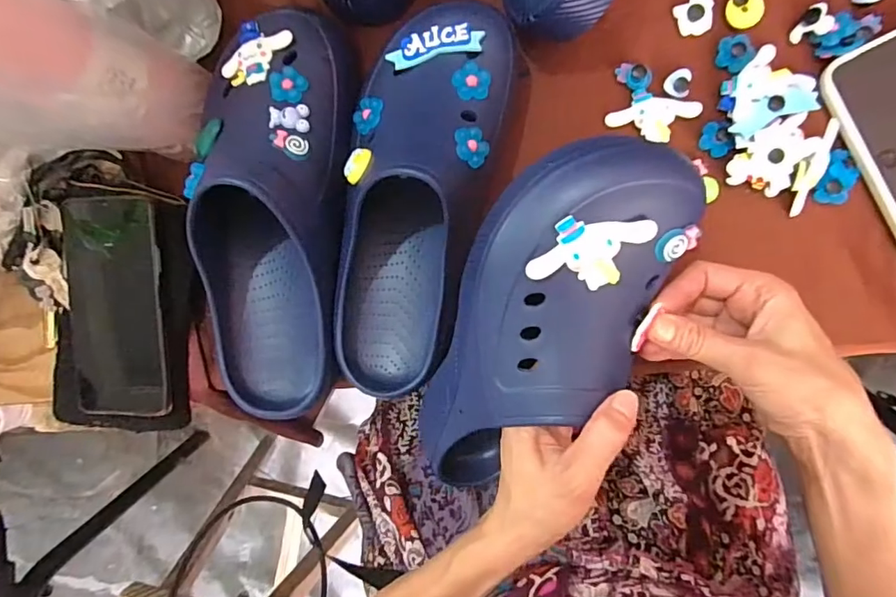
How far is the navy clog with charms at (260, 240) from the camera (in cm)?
35.4
